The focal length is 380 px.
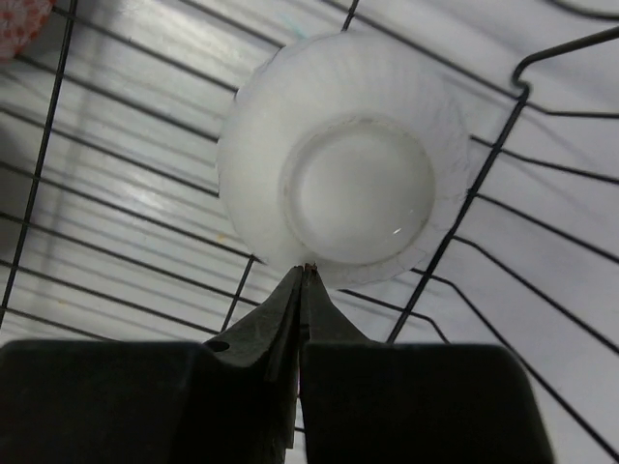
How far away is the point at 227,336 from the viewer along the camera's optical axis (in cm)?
8.3

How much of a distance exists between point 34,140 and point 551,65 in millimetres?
282

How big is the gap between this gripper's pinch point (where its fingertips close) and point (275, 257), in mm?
14

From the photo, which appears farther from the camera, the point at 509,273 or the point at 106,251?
the point at 509,273

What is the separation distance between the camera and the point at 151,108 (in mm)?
197

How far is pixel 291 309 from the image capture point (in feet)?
0.332

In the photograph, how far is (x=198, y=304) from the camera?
239mm

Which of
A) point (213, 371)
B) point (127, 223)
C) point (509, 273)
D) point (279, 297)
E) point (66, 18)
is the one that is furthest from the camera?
point (509, 273)

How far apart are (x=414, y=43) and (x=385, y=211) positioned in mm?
115

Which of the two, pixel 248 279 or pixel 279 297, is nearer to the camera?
pixel 279 297

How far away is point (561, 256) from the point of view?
250mm

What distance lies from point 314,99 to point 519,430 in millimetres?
121

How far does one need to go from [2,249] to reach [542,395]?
37.7cm

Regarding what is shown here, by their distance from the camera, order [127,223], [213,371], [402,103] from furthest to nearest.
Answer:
1. [127,223]
2. [402,103]
3. [213,371]

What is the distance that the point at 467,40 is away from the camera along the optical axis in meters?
0.200

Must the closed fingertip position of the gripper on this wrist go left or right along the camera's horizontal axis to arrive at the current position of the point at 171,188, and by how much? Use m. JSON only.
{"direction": "left", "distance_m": 0.076}

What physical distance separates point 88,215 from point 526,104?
0.839 ft

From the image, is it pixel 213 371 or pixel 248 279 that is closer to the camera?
pixel 213 371

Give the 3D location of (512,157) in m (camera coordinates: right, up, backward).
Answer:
(0.116, 0.043, -0.225)

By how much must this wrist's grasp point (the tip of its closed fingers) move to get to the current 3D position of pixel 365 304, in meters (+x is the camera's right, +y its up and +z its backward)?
(0.036, -0.030, -0.096)

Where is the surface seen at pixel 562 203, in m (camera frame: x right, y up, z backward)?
(0.154, 0.016, -0.237)

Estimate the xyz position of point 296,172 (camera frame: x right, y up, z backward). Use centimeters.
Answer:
(-0.7, 1.9, -13.0)

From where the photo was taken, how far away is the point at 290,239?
0.466 feet

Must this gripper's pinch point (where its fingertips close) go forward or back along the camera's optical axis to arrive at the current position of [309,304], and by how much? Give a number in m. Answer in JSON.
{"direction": "back", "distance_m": 0.045}

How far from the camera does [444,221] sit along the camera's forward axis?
0.148 meters

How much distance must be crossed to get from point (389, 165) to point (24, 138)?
19.1 cm

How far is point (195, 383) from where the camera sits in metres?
0.034
